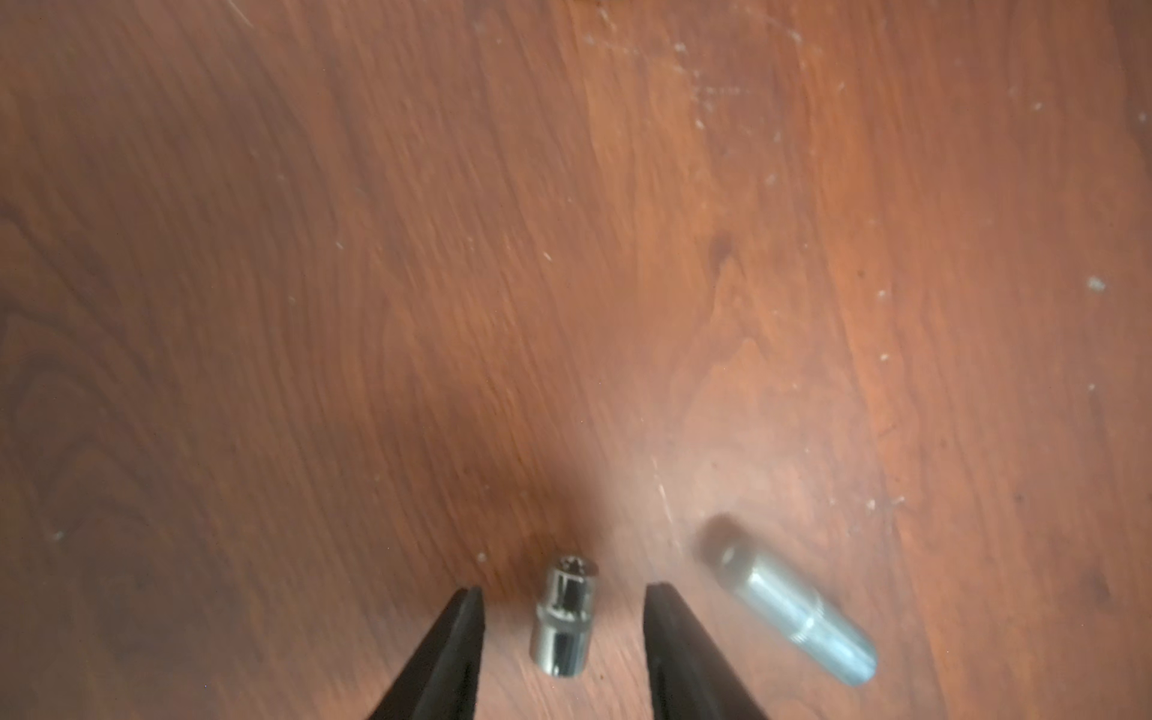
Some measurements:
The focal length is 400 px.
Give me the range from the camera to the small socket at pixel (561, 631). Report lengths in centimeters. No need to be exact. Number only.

11

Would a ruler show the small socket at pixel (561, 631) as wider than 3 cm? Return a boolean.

False

